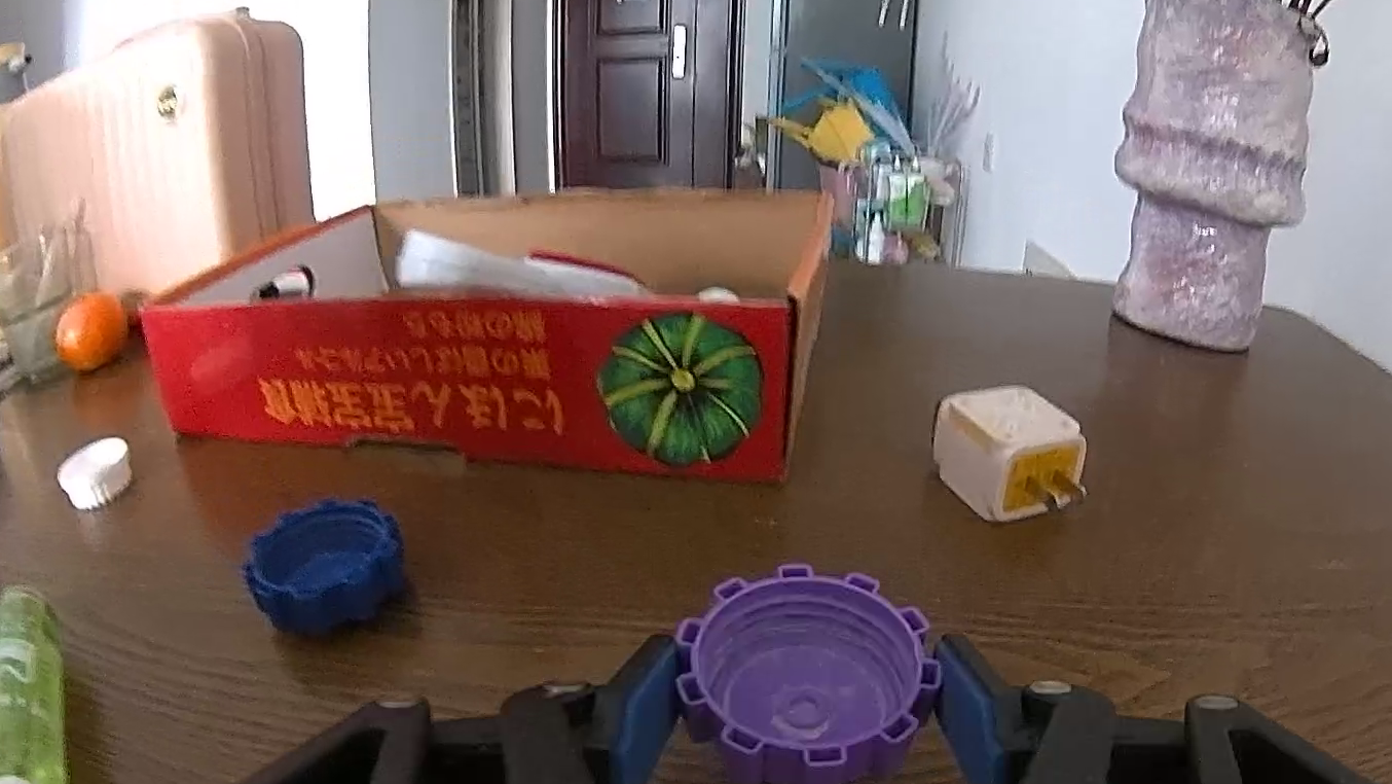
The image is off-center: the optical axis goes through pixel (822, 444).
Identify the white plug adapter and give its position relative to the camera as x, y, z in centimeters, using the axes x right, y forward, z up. 6.5, 25.1, 0.6
